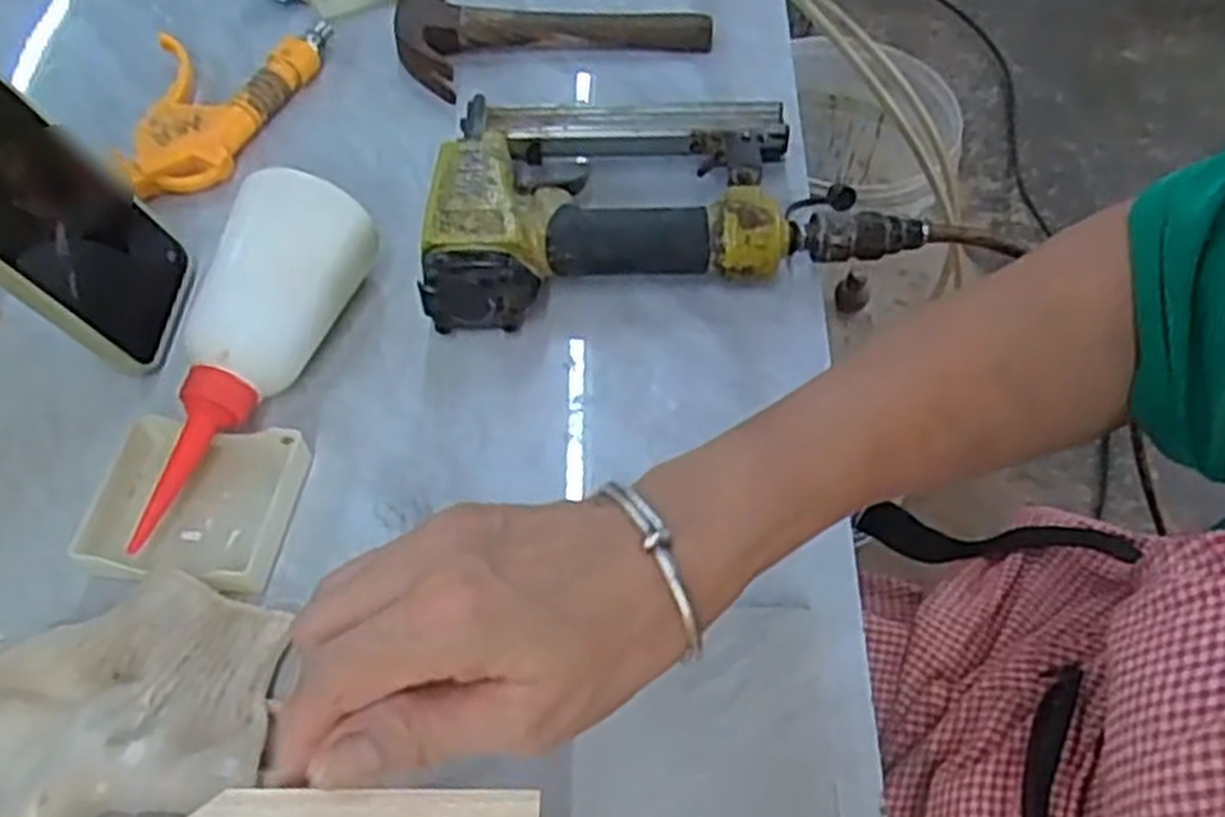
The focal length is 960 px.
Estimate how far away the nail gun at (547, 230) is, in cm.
49.2
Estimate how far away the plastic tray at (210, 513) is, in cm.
40.5
